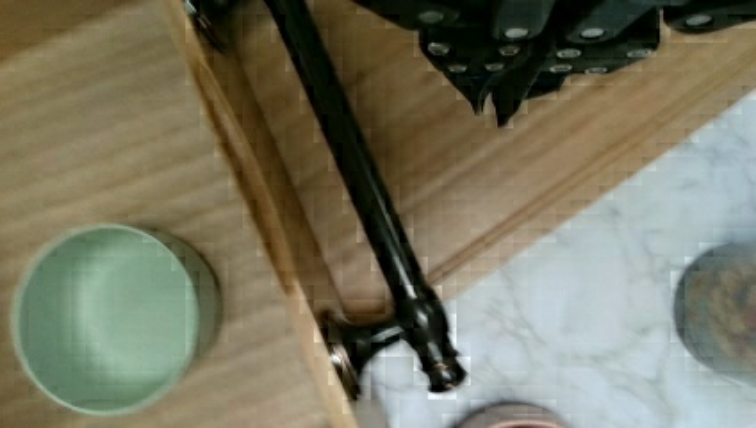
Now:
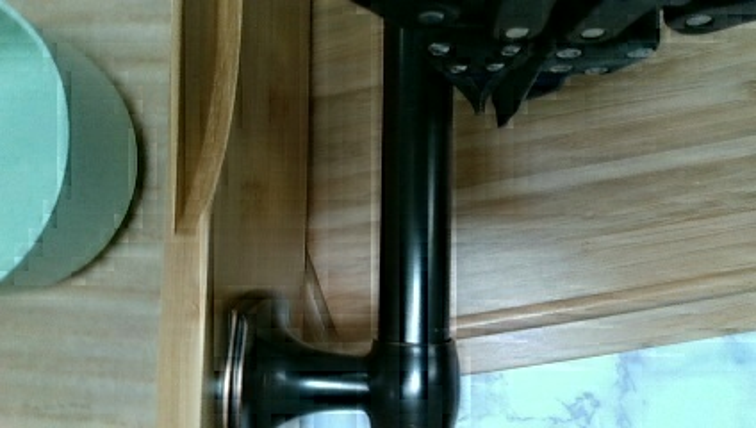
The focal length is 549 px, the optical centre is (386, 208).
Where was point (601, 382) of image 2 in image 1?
[499, 289]
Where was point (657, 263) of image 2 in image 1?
[495, 213]
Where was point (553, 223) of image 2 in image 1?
[434, 216]
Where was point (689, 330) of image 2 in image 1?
[527, 241]
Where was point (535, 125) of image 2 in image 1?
[401, 168]
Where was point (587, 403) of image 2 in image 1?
[496, 304]
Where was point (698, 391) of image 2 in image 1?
[550, 270]
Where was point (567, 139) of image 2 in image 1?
[421, 168]
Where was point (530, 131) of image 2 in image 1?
[399, 172]
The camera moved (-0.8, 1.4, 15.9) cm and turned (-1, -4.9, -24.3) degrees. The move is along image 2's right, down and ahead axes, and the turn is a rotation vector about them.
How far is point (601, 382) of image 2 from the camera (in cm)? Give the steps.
Match in image 1: (499, 289)
Lens distortion: small
Without the rotation = (499, 289) rotated by (1, 4.9, 24.3) degrees = (505, 331)
Parallax in x = 505 - 601 = -96 px
Pixels from centre = 505 - 386 = 119 px
Depth = (focal length * move right - pixels from centre * move ahead) / parallax = (549 * (-0.8) - 119 * 15.9) / (-96) = (-439.2 - 1892.1) / (-96) = -2331.3 / (-96) = 24.3 cm
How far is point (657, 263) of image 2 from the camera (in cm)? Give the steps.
Match in image 1: (495, 213)
Lens distortion: small
Without the rotation = (495, 213) rotated by (1, 4.9, 24.3) degrees = (533, 259)
Parallax in x = 533 - 657 = -124 px
Pixels from centre = 533 - 386 = 147 px
Depth = (focal length * move right - pixels from centre * move ahead) / parallax = (549 * (-0.8) - 147 * 15.9) / (-124) = (-439.2 - 2337.3) / (-124) = -2776.5 / (-124) = 22.4 cm
